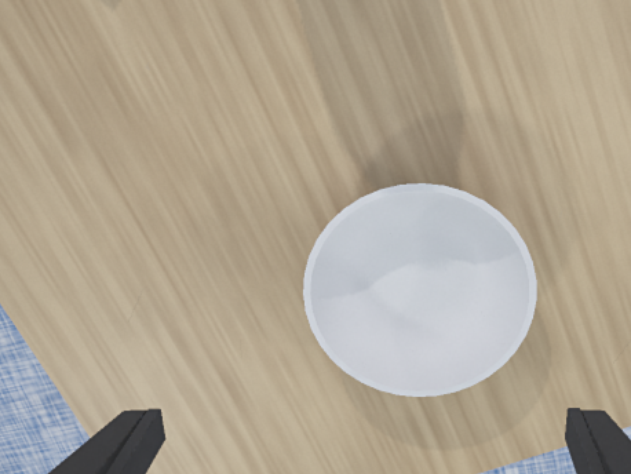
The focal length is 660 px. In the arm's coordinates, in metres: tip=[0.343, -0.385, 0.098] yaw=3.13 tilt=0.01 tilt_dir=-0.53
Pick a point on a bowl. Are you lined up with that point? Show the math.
Bowl: pixel (419, 290)
Where the gripper would land: (395, 194)
Gap right in the image ≈ 0.010 m
Gap up in the image ≈ -0.050 m
Image right, in the arm's axes = (cos(yaw), sin(yaw)) = (cos(3.13), sin(3.13)) = (-1.000, 0.012)
Image up, in the arm's axes = (-sin(yaw), cos(yaw)) = (-0.012, -1.000)
Move = gap right · image right + gap up · image up = 0.010 · (-1.000, 0.012) + (-0.050) · (-0.012, -1.000) = (-0.009, 0.050) m
Goal = tip + move = (0.343, -0.385) + (-0.009, 0.050) = (0.334, -0.335) m
Length of the move = √((-0.009)² + 0.050²) = 0.051 m
Lined up (within 0.02 m)? 0.051 ≥ 0.02, so no
